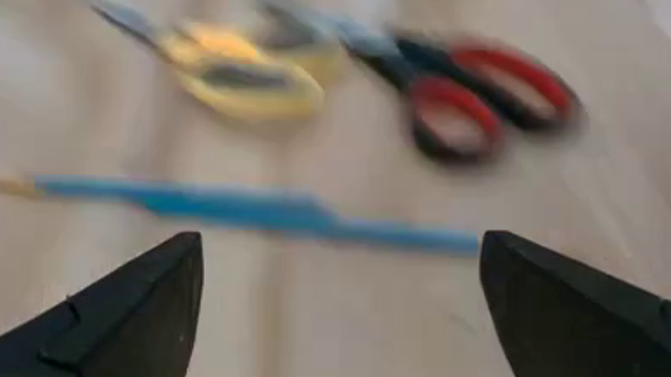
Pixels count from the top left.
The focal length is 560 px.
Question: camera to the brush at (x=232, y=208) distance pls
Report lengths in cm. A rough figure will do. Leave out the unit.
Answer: 23

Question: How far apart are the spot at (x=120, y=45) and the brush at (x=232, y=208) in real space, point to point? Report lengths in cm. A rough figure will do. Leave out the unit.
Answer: 16

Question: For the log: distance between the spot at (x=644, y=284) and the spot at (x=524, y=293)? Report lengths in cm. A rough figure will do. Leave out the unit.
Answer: 12

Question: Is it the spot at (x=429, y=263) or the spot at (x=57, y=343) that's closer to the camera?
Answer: spot at (x=57, y=343)

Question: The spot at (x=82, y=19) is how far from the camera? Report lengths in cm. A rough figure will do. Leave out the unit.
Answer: 35

